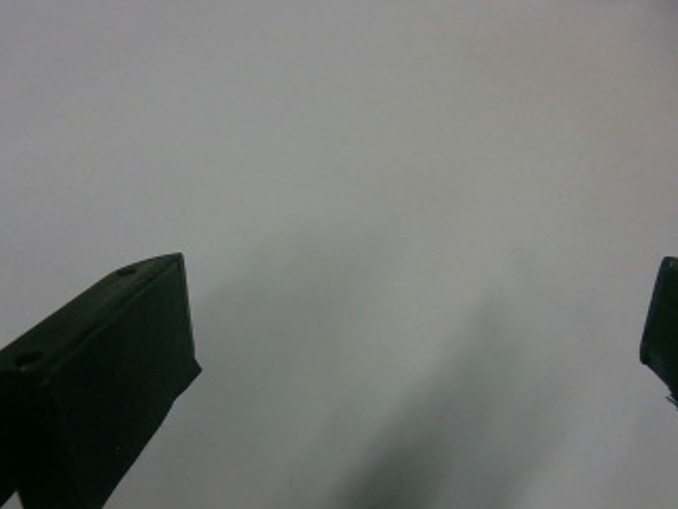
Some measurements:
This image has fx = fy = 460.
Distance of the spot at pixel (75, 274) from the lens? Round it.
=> around 17 centimetres
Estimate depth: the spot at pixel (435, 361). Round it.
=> around 16 centimetres
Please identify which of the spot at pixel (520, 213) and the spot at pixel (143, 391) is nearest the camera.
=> the spot at pixel (143, 391)
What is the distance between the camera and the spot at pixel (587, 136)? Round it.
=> around 22 centimetres
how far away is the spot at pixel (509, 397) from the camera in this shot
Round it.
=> around 15 centimetres
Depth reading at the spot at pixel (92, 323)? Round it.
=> around 7 centimetres
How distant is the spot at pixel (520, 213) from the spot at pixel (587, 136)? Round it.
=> around 7 centimetres
